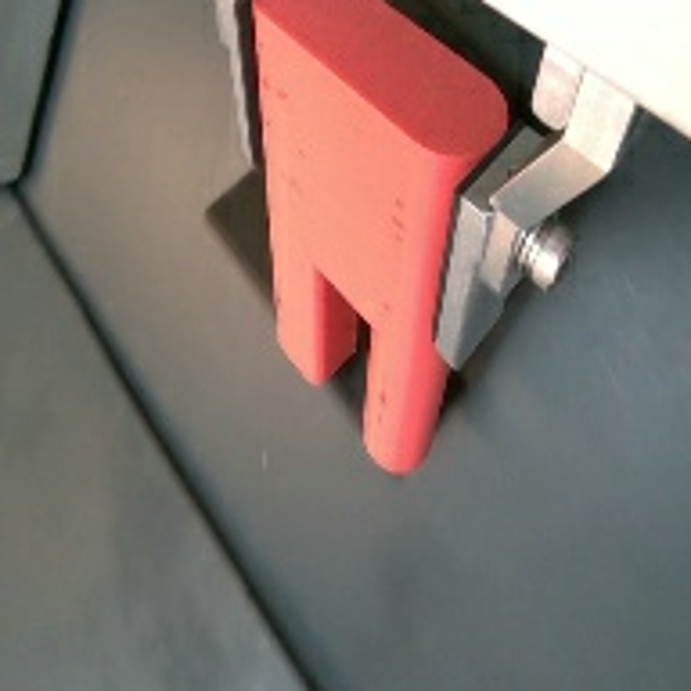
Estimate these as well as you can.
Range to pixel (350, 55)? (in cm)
Roughly 12.0 centimeters
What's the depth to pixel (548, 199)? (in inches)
Roughly 3.9 inches
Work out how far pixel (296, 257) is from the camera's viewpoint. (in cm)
Roughly 16.4 centimeters
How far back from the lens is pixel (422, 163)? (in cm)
Roughly 11.0 centimeters
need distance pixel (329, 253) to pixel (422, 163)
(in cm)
Roughly 4.5 centimeters
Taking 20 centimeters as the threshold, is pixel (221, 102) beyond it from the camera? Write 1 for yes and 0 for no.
1
